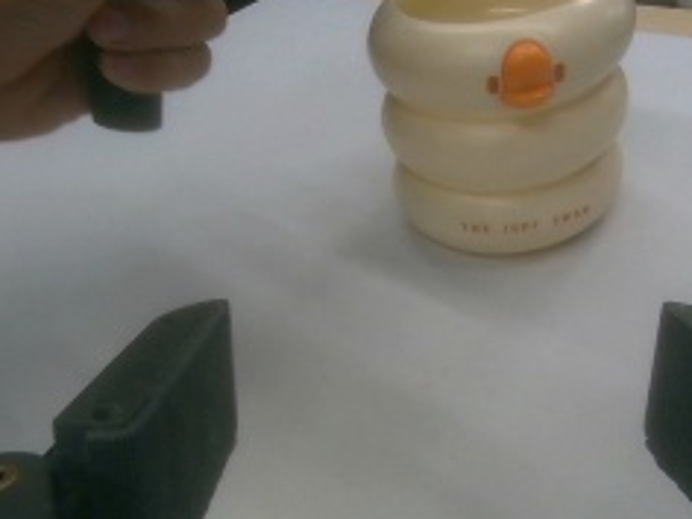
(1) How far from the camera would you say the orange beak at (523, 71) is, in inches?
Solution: Around 8.5 in.
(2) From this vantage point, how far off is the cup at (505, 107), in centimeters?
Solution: Roughly 22.7 cm.
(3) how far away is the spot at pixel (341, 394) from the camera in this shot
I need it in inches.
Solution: It's about 9.4 in away.
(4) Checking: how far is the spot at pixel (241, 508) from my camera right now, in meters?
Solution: That's 0.210 m.
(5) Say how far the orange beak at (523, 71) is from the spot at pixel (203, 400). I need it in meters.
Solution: Around 0.175 m, point to point.
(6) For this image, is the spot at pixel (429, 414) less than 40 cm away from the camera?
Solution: yes
